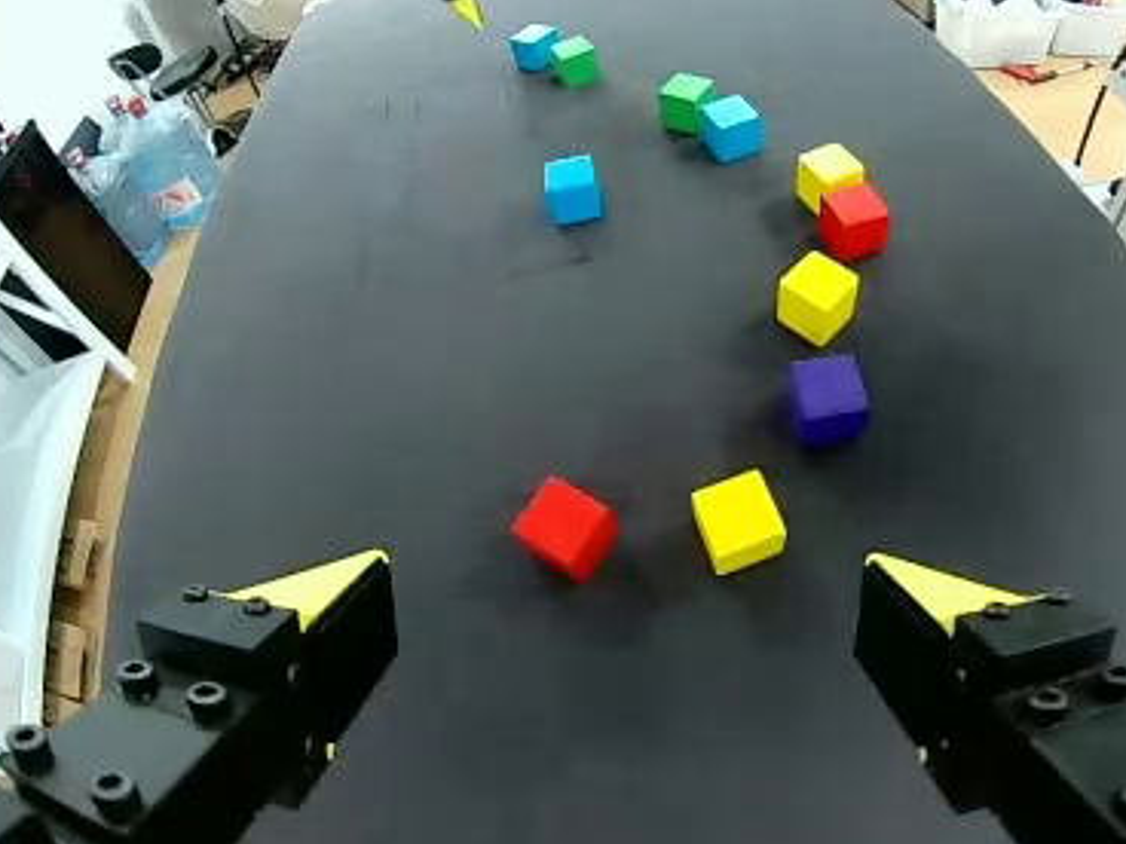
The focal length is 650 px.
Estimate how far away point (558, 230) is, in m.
0.40
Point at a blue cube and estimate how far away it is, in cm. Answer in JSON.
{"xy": [570, 175], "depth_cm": 39.0}
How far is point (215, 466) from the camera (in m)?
0.33
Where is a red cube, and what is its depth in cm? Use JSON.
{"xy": [564, 527], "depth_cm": 25.5}
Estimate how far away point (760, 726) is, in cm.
21.7
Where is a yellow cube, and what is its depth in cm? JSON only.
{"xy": [738, 521], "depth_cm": 24.6}
